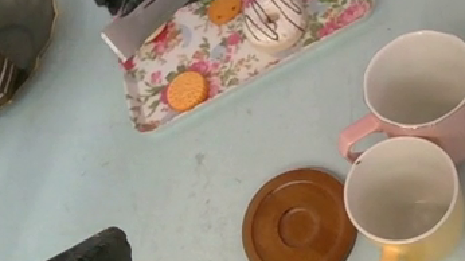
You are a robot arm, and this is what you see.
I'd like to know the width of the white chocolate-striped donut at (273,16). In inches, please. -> 2.5
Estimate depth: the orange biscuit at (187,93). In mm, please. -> 632
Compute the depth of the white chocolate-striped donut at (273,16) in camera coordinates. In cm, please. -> 60.8
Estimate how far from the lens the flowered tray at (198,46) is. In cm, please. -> 66.7
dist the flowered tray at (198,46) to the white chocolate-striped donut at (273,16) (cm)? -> 10.9
